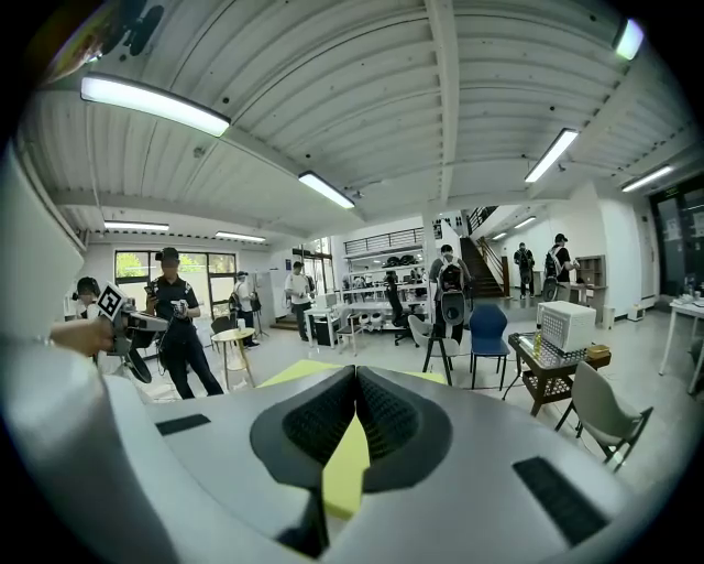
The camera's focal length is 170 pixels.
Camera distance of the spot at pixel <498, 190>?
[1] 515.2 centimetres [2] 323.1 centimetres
[2] 323.1 centimetres
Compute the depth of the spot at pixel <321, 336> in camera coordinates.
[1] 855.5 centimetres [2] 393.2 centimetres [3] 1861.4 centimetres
[2] 393.2 centimetres
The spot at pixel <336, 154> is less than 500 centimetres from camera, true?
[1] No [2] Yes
[2] Yes
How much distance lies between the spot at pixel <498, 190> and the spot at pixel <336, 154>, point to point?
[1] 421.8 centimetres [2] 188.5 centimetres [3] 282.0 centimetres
[1] 421.8 centimetres
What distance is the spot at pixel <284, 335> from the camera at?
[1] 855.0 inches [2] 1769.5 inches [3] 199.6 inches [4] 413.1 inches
[3] 199.6 inches
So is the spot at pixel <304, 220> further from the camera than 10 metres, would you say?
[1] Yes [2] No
[2] No
